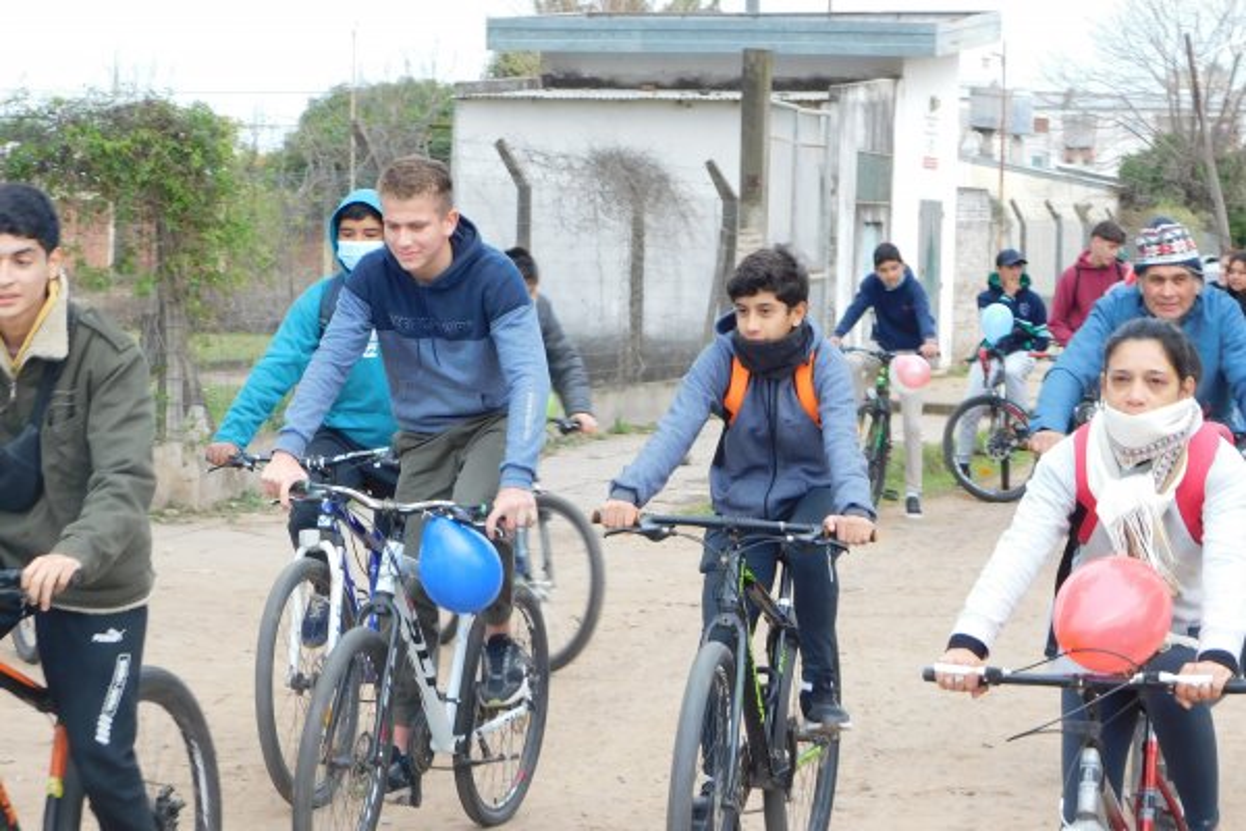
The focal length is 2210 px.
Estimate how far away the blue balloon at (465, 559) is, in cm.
614.1
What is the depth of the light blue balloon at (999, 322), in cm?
1571.1
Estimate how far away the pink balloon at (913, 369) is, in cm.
1430.5
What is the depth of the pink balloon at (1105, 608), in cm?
451.6
